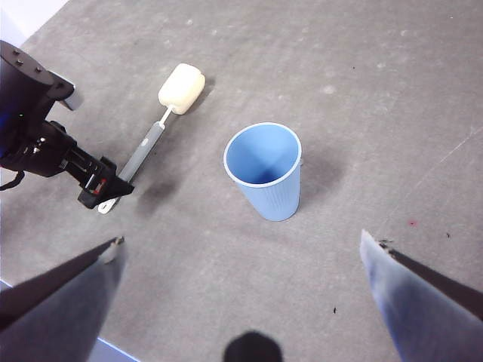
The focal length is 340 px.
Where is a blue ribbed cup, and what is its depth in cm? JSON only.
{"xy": [262, 154], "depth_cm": 40.2}
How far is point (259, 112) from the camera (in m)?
0.530
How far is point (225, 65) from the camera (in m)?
0.608
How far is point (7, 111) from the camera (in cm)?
30.6
